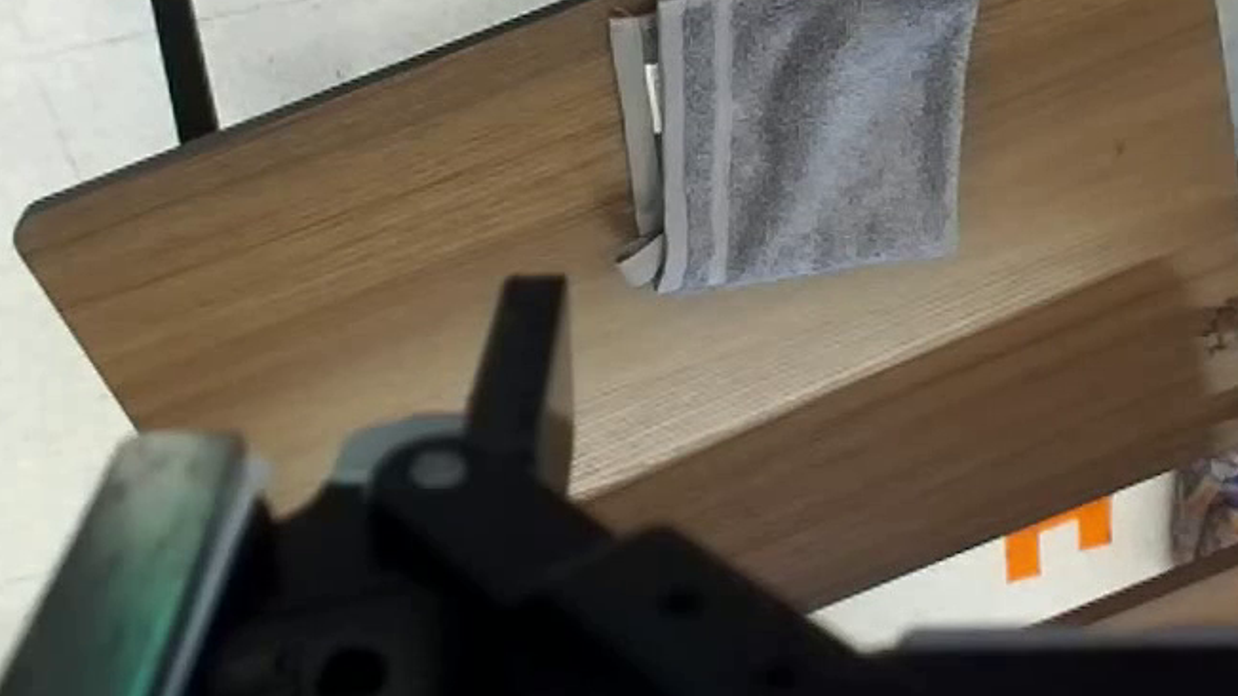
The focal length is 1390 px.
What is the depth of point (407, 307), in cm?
76.6
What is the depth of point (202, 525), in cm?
10.4
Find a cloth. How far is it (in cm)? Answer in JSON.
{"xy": [797, 99], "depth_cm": 75.4}
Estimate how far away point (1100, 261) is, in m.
0.847
